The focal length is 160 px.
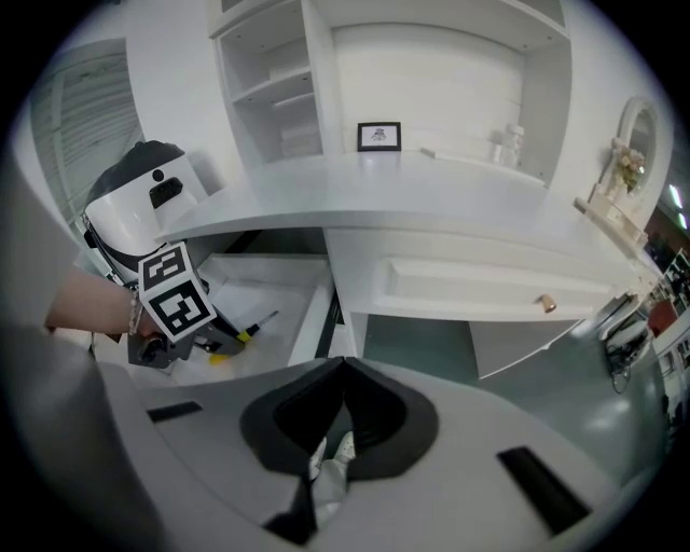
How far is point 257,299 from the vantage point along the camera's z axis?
32.7 centimetres

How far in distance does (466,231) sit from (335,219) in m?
0.11

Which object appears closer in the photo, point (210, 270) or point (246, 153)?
point (210, 270)

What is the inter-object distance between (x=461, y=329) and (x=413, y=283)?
868mm

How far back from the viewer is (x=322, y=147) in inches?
14.23

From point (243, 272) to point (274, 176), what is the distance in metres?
0.23

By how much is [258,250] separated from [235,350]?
1.120 ft

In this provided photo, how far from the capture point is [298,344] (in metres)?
0.18

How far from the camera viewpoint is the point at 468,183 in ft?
0.56

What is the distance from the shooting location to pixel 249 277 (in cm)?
35.7

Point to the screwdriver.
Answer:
(246, 333)

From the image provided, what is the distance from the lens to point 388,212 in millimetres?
118

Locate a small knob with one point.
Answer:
(549, 305)

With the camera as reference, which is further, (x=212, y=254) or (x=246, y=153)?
(x=246, y=153)

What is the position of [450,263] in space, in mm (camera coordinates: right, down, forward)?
(103, -14, 146)

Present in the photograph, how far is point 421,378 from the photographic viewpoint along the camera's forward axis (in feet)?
0.23

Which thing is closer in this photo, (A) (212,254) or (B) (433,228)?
(B) (433,228)

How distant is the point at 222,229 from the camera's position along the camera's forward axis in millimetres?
159

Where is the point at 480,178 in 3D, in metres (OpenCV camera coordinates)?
(0.220, -0.164, 0.198)
